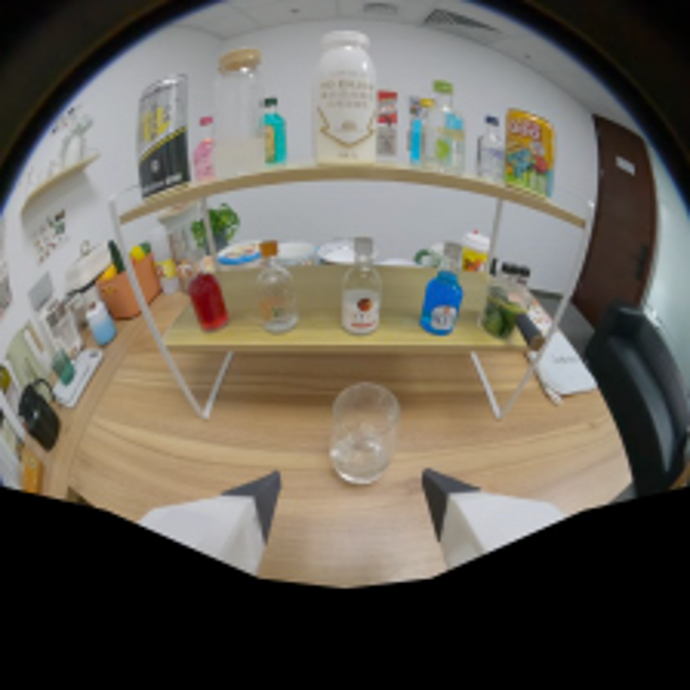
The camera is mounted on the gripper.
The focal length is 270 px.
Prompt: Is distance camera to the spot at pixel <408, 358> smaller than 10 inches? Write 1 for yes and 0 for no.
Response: 0

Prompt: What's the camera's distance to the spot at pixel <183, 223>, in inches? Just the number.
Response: 50.0

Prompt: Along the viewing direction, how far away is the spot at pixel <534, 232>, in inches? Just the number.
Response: 71.1

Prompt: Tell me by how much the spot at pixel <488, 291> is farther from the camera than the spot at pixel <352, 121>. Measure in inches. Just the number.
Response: 5.0

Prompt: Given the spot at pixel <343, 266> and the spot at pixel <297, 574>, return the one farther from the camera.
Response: spot at pixel <343, 266>

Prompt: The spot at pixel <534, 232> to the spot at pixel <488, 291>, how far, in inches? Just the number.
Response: 93.8

